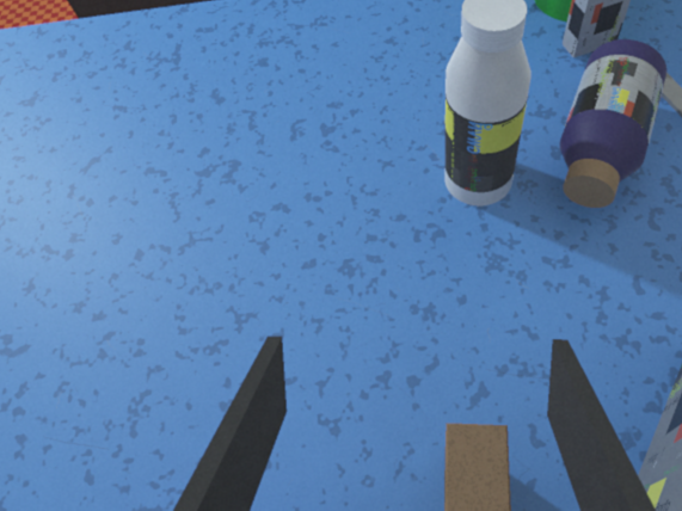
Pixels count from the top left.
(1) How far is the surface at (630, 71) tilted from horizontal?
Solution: 3 degrees
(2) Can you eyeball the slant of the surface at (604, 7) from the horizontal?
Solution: 90 degrees
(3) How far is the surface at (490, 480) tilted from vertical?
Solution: 90 degrees
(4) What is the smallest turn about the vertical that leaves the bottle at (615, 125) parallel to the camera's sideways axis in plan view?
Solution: 65 degrees
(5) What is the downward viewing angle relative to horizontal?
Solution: 60 degrees
